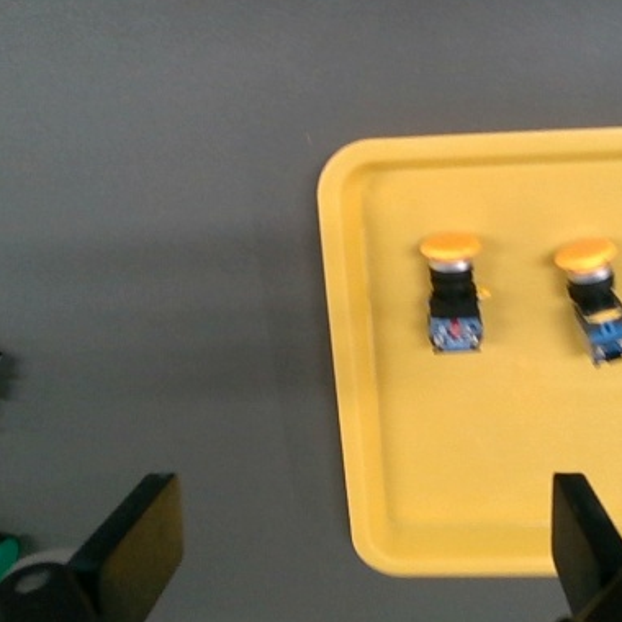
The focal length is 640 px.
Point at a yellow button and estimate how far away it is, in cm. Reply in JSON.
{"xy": [578, 257], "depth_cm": 40.6}
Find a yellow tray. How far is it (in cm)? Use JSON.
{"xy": [459, 441], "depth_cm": 48.7}
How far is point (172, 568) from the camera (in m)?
0.15
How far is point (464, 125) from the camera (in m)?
0.42
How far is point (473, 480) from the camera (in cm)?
49.7
